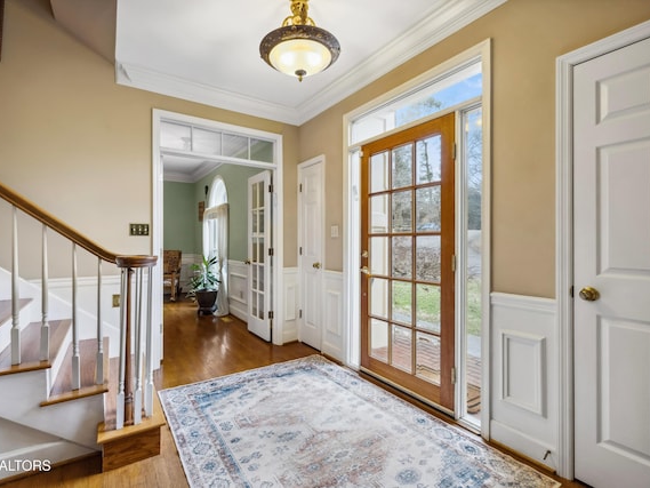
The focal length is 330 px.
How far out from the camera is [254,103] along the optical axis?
345 cm

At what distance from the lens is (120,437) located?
1655 mm

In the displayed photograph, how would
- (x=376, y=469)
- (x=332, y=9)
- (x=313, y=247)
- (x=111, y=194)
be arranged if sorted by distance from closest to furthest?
(x=376, y=469), (x=332, y=9), (x=111, y=194), (x=313, y=247)

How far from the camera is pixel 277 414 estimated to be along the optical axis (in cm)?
217

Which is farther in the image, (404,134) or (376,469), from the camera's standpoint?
(404,134)

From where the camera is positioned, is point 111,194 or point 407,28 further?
point 111,194

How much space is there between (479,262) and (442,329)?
0.51m

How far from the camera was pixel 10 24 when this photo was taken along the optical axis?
2.41m

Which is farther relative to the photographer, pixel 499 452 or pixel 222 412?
pixel 222 412

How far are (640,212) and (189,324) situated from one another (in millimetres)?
4619

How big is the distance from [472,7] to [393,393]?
2.63 metres

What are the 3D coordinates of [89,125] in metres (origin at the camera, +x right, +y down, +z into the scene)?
(-1.98, -1.00, 2.69)

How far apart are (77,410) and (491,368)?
231 cm

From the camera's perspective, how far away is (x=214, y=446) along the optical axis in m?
1.84

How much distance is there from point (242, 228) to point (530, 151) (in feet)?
12.3

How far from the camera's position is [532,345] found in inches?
70.7

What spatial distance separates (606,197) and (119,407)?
8.52 feet

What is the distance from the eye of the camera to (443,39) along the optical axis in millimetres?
2251

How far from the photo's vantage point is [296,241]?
3832mm

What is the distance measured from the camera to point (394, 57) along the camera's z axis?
2.57 m

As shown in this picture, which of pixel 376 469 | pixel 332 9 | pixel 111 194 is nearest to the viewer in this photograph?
pixel 376 469

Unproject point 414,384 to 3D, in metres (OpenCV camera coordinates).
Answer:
(0.65, 1.04, 2.46)

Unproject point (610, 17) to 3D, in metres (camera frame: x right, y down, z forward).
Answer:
(1.28, -1.02, 1.53)
